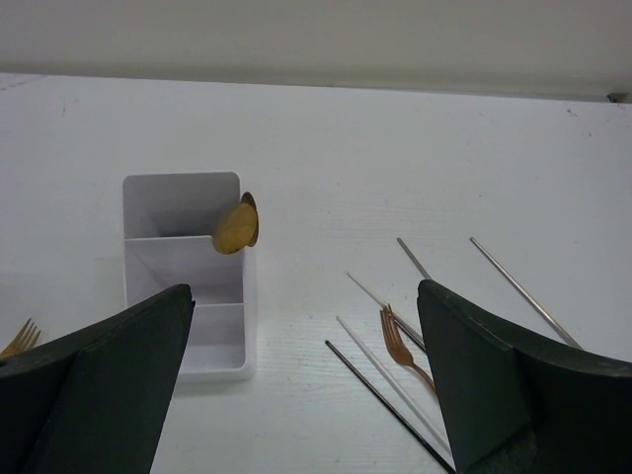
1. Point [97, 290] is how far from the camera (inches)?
Depth: 15.8 in.
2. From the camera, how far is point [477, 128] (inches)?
It's about 20.5 in away.
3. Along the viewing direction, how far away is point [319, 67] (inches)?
21.3 in, roughly.
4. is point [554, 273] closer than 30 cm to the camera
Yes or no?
no
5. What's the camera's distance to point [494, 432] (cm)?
The depth is 8.5 cm.
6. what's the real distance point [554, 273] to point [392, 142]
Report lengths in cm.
It's about 24.4 cm.
